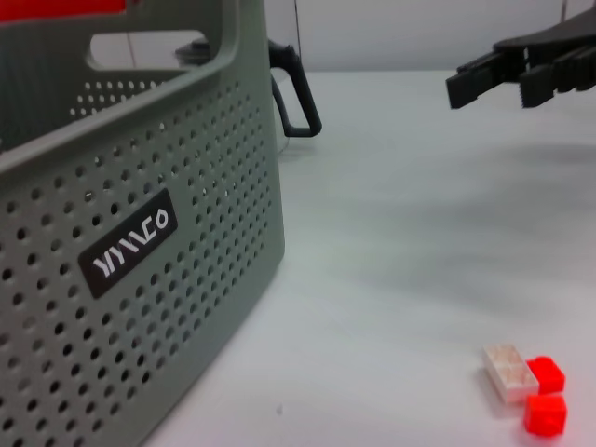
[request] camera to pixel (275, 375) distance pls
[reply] 30.9 cm.
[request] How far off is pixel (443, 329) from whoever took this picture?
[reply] 32.9 cm.
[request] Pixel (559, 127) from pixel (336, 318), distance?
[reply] 37.9 cm.
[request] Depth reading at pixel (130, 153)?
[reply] 23.2 cm.
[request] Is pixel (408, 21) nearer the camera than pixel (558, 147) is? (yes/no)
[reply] No.
